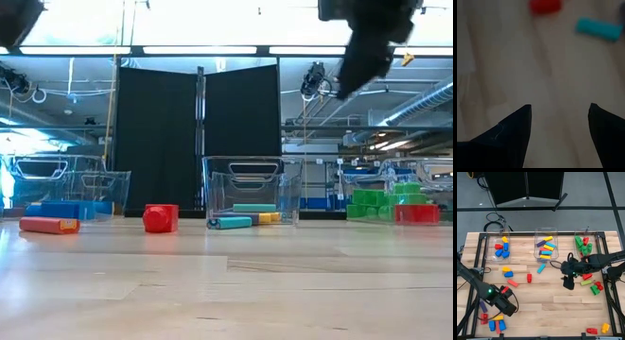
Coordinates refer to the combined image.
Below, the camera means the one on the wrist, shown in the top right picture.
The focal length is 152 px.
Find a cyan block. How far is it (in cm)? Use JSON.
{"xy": [598, 28], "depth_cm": 27.0}
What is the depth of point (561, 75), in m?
0.277
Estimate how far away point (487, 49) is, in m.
0.302
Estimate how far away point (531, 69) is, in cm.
28.5
